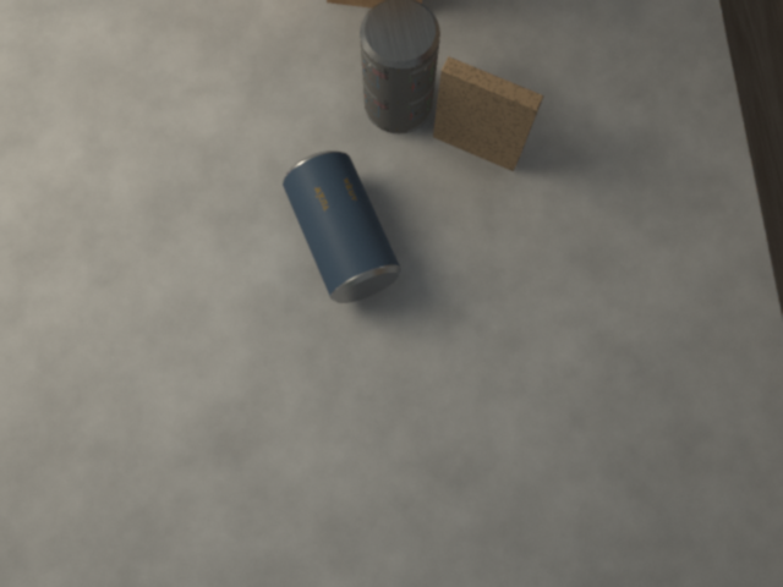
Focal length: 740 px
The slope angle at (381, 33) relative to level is 0 deg.
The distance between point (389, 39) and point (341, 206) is 14 cm.
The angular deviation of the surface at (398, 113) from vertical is 0 deg.
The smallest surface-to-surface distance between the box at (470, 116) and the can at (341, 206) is 9 cm.
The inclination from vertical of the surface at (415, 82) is 0 deg.
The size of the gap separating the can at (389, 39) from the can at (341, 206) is 5 cm.
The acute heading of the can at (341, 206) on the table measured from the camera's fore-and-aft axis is 24 deg.
